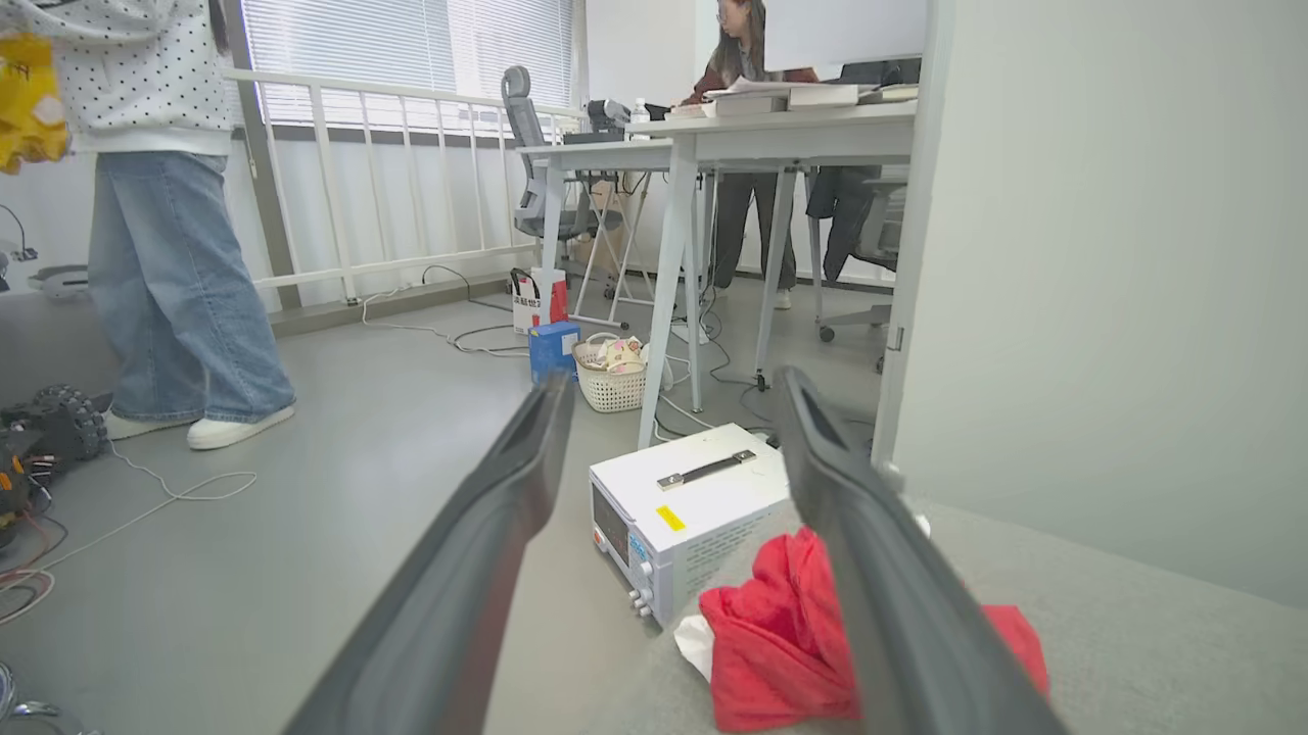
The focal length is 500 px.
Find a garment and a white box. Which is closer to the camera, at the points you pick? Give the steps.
Garment: pixel (179, 304), depth ≈ 106.1 cm
White box: pixel (669, 532), depth ≈ 67.0 cm
Depths: 67.0 < 106.1
Answer: white box
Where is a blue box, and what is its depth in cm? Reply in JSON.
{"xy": [552, 338], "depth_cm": 146.1}
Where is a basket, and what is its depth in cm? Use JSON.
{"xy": [610, 389], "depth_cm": 131.7}
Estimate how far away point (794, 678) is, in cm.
25.1
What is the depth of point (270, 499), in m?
1.018
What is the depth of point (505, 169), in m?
2.619
